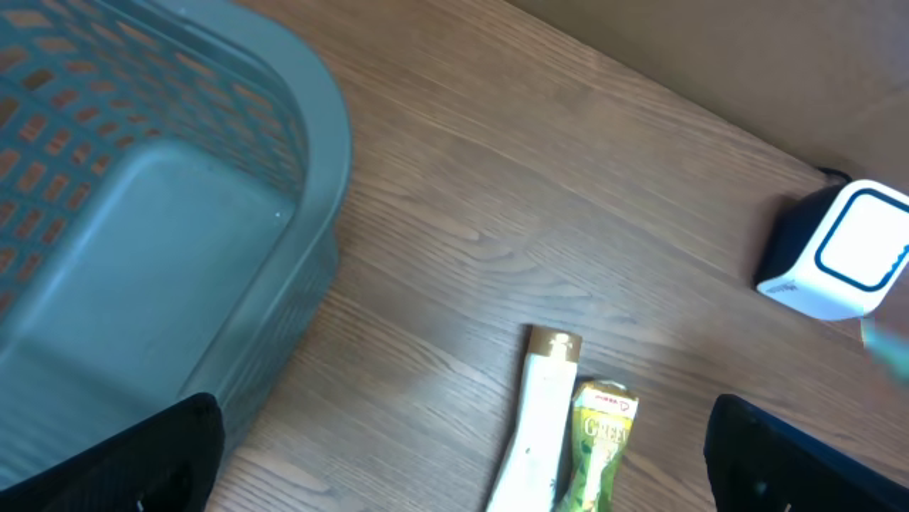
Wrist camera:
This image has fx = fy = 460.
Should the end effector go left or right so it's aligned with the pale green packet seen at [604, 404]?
Right, judging by the image.
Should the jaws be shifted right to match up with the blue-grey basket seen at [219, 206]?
No.
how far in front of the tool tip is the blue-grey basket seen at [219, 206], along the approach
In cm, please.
The blue-grey basket seen at [219, 206]: 35.3 cm.
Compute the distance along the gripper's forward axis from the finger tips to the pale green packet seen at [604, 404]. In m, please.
Close to 0.247 m.
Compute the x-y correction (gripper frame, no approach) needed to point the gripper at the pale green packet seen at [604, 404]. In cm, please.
It's 13.4 cm right and 23.2 cm down.
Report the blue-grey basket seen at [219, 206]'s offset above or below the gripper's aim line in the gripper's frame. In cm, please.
Go 8.0 cm down.
